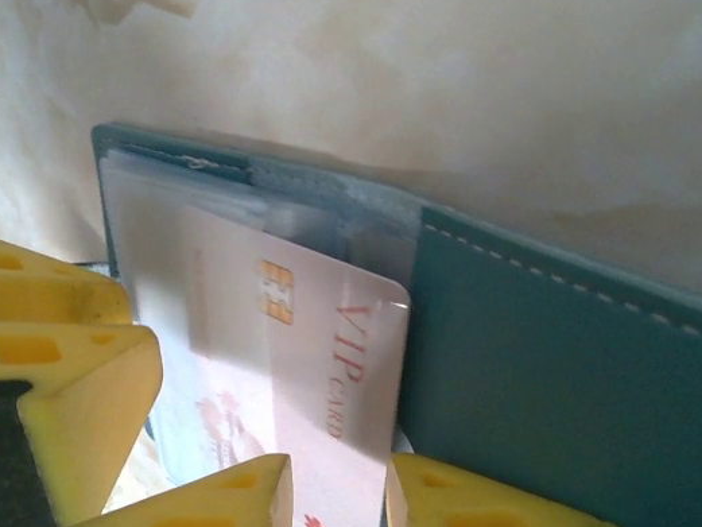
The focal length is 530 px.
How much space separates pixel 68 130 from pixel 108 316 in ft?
0.195

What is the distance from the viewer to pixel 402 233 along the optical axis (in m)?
0.086

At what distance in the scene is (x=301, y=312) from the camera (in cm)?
9.6

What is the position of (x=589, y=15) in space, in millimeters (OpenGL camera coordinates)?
(29, 30, -65)

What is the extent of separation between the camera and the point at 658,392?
63 mm

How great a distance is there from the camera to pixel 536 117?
7.3cm

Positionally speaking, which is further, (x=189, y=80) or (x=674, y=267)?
(x=189, y=80)

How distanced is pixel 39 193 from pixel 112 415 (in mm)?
111

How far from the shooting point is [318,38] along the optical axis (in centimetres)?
8.9

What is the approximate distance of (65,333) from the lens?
0.099 m

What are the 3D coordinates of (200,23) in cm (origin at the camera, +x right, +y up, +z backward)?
(-3.0, 4.7, -10.4)

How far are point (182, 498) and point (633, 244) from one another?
2.75 inches

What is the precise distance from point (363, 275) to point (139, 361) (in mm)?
53

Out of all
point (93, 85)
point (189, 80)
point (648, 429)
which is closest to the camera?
point (648, 429)

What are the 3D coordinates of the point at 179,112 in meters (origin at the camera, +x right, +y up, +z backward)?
(-0.038, 0.033, -0.117)

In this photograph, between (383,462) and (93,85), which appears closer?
(383,462)

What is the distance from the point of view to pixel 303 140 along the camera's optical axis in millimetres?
99

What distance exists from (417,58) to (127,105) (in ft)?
0.265

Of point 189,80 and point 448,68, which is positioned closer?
point 448,68

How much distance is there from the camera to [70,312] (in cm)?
12.1

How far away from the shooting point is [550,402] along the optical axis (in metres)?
0.072

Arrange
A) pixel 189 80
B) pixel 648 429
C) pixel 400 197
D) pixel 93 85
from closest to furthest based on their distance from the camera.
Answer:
1. pixel 648 429
2. pixel 400 197
3. pixel 189 80
4. pixel 93 85

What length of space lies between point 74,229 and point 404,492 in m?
0.142
